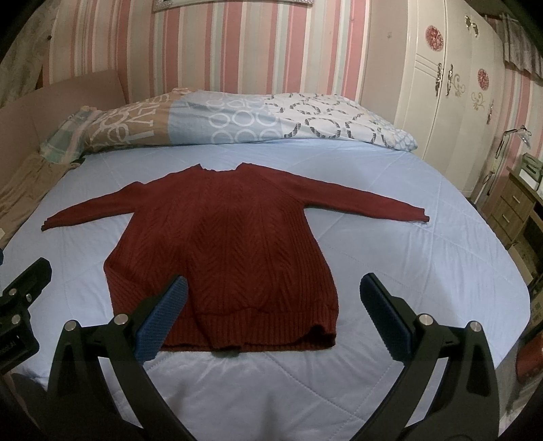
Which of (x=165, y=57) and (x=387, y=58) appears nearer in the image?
(x=387, y=58)

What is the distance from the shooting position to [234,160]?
696 millimetres

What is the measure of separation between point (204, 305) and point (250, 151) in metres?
0.634

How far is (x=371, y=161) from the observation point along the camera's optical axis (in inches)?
30.24

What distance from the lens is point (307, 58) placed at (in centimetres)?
136.2

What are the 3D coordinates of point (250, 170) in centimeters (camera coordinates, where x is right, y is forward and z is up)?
(-6.3, 60.4, 13.5)

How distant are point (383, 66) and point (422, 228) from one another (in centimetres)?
141.7

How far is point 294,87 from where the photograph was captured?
1525 mm

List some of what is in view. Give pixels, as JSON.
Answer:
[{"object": "white wardrobe", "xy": [441, 85]}]

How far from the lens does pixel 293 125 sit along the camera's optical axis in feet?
2.711

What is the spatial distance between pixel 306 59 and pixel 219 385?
6.400ft

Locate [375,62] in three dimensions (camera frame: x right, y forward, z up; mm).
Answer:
(841, 1209, 1256)

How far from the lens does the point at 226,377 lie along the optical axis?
205 millimetres

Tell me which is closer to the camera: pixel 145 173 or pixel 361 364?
pixel 361 364

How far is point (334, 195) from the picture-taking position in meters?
0.541

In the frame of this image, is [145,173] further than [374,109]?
No

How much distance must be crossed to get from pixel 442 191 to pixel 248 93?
5.162ft

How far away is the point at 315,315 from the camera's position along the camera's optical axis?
25.0cm
